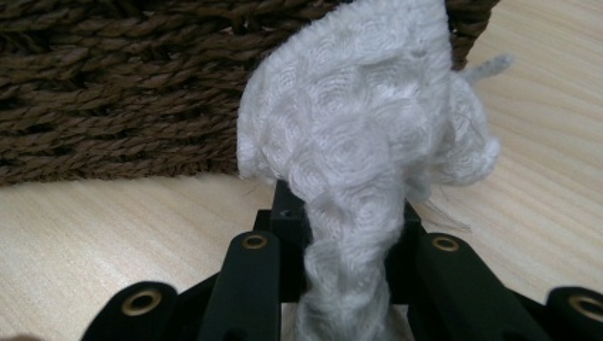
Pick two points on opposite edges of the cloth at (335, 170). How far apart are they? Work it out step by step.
True size ~ 6.5 cm
Edge pixels: (239, 170), (491, 170)
Size in the image = 491 - 239 = 252 px
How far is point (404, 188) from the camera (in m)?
0.07
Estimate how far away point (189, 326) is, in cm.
6.2
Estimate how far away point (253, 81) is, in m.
0.07
